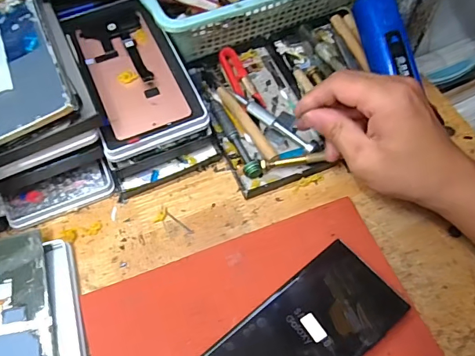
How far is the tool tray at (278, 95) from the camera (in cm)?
42.3
